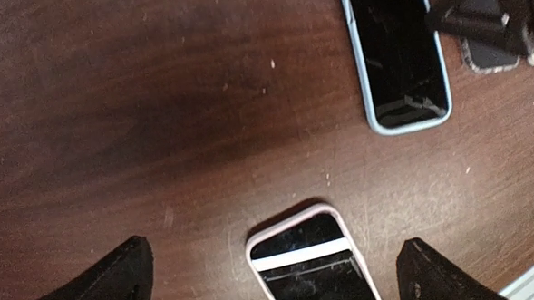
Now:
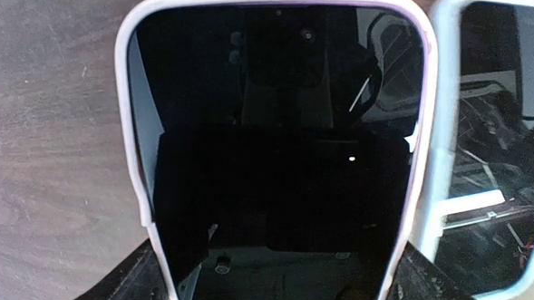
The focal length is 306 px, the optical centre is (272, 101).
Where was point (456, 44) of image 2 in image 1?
out of view
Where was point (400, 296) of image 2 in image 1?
on the gripper
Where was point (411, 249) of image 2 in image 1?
on the gripper
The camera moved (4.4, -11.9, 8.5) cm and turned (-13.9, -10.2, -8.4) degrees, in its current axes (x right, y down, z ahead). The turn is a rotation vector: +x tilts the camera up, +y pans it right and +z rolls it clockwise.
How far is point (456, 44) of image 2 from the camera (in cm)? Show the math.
In image 1: out of view, so can't triangulate
Depth by eye ≈ 10.1 cm
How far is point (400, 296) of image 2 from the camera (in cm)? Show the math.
In image 1: it moves with the camera, so can't triangulate
Depth by eye ≈ 7.4 cm
